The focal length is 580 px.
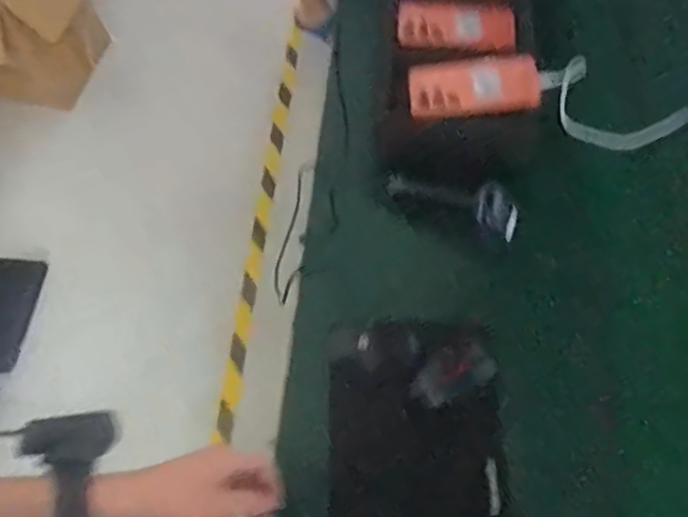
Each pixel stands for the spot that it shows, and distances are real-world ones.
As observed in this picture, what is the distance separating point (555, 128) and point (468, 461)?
0.420m

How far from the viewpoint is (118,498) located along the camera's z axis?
466mm

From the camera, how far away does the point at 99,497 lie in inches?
18.15

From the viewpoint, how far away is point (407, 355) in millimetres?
706

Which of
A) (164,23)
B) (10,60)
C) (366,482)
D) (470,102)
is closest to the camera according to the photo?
(366,482)

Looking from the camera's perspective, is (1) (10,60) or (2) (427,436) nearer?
(2) (427,436)

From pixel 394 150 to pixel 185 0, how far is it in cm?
135.5

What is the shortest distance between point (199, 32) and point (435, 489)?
1654 millimetres

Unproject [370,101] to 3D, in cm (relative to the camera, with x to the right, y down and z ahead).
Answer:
(3.8, -21.4, 78.8)

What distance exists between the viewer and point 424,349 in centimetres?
70.5

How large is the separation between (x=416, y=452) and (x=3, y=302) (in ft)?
4.134

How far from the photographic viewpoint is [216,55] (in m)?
1.875

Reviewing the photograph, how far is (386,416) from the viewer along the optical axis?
0.680 meters

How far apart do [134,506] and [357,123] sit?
531 mm

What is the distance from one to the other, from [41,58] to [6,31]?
123mm

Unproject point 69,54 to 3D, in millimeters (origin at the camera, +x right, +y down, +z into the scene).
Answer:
(-745, -558, 1602)

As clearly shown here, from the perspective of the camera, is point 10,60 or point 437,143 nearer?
point 437,143

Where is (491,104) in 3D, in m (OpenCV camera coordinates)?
(0.193, -0.200, 0.742)

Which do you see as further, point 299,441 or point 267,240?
point 267,240

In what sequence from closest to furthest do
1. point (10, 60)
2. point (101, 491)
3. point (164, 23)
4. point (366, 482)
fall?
point (101, 491) < point (366, 482) < point (10, 60) < point (164, 23)

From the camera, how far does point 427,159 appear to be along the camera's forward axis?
0.768 m

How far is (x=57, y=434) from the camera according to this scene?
0.476 meters

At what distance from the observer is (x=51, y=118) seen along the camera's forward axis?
1.747 meters
